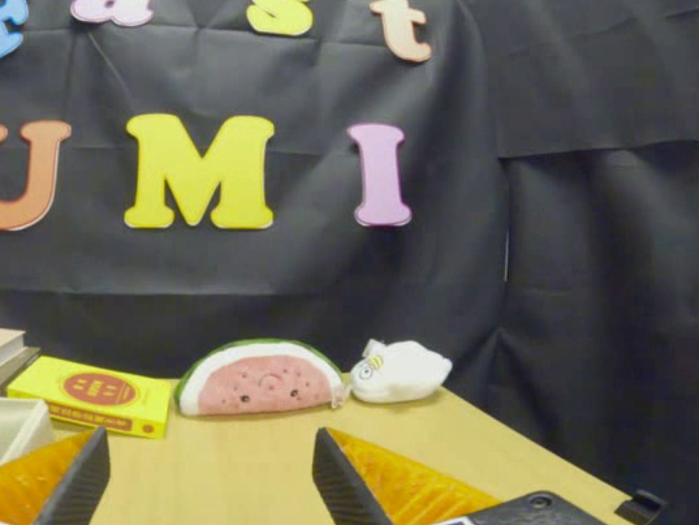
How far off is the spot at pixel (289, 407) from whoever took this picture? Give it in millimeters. 719 mm
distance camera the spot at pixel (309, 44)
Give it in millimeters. 1026 mm
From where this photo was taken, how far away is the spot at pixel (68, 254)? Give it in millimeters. 833 mm
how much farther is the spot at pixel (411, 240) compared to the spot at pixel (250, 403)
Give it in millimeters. 491 mm
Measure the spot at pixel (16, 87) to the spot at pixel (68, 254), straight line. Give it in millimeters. 559 mm
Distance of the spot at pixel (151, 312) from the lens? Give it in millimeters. 912 mm
